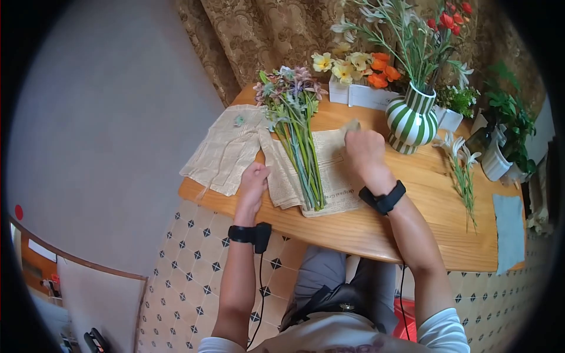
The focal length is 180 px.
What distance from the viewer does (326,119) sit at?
61.0 centimetres

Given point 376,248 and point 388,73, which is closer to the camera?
point 376,248

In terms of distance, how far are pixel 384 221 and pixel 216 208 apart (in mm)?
451

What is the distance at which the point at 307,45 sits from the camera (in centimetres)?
76.5

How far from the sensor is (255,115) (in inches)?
24.43

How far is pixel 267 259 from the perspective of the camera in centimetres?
111.7

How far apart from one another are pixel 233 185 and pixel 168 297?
147.4 cm

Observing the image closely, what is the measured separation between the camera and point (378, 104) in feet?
1.69

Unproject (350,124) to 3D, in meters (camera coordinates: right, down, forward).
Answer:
(0.201, -0.175, 0.500)

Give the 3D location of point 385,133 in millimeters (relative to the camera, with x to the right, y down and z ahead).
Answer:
(318, -154, 487)

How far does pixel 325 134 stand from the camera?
1.704 ft

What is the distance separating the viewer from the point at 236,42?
78.2 cm

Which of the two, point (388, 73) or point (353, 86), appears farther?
point (353, 86)

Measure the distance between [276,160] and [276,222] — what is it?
0.15 meters

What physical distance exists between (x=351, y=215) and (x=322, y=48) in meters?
0.84

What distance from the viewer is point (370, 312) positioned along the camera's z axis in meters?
0.38

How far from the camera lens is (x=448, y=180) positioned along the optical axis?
36.3 cm

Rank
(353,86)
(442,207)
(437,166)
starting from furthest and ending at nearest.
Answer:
(353,86) > (437,166) > (442,207)

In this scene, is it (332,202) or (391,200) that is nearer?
(391,200)

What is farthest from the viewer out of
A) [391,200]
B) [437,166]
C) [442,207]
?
[437,166]

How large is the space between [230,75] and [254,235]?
49.01 inches

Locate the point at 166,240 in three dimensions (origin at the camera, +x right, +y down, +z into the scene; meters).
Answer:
(-1.105, 0.547, 1.395)

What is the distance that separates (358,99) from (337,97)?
7.4cm
